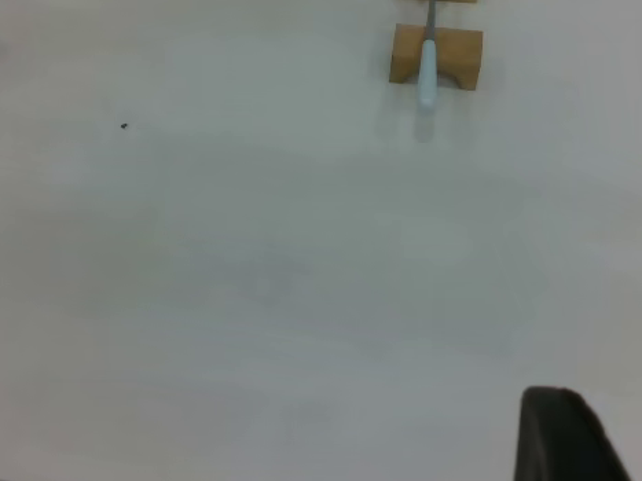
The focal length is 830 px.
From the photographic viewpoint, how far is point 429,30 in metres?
0.57

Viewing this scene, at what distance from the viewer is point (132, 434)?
466mm

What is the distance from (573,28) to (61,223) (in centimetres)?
38.3

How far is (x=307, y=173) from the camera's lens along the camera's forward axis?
0.55 m

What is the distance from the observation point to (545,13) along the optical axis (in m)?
0.61

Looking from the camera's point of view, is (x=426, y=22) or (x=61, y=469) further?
(x=426, y=22)

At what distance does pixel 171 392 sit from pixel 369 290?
13.1cm

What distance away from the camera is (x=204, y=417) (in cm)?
47.1

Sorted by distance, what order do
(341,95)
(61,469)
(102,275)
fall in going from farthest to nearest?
(341,95) > (102,275) > (61,469)

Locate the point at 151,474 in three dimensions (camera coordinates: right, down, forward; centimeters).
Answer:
(-9.1, 12.7, 45.6)

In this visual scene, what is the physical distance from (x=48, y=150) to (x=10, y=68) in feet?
0.26

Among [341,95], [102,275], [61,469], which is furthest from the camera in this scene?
[341,95]

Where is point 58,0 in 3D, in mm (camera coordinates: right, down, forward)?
(-196, -179, 621)

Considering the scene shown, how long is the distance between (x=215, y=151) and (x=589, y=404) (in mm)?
279

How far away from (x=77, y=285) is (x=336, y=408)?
0.572ft

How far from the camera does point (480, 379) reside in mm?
480

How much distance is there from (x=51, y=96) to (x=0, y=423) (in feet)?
0.75

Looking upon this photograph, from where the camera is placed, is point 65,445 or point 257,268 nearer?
point 65,445

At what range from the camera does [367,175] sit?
0.55 meters

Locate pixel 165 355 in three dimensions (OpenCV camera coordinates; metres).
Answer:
(-0.090, 0.067, 0.488)

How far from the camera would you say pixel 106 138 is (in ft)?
1.84

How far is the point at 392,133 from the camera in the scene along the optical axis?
1.846 feet

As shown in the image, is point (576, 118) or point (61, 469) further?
point (576, 118)
